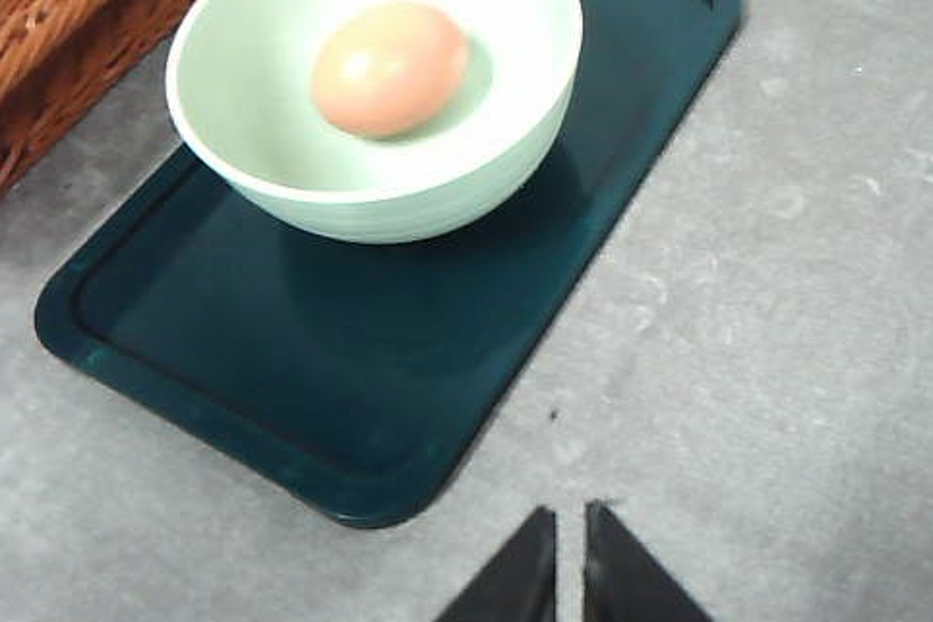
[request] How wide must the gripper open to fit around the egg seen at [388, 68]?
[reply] 5.7 centimeters
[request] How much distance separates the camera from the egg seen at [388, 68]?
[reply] 30.1 centimeters
